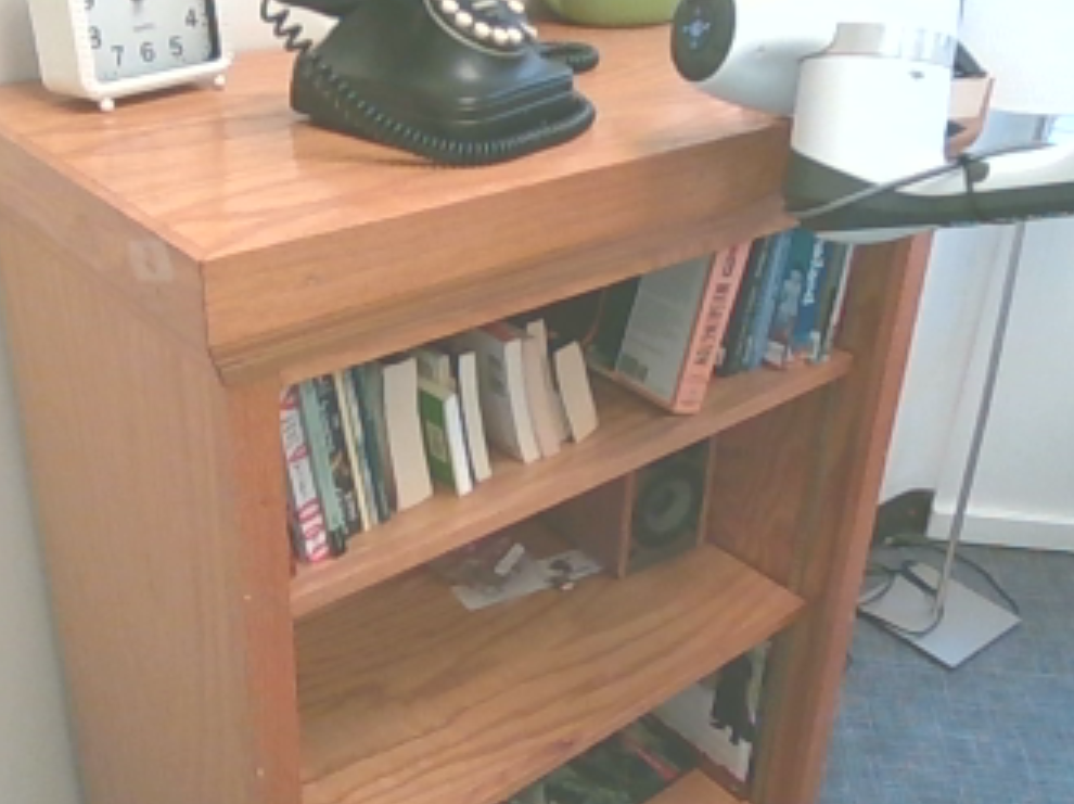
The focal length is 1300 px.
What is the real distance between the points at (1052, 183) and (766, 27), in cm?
20.2
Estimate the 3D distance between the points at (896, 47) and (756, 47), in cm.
8.6
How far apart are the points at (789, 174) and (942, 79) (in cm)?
10.8
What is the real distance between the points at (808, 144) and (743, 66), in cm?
6.7
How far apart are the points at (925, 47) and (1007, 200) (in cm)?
11.2
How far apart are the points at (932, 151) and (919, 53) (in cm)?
6.1
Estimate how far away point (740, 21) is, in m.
0.826
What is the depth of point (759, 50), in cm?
83.0
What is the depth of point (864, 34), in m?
0.800
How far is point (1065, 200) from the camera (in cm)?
74.0
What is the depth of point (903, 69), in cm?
79.8
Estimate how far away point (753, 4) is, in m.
0.825
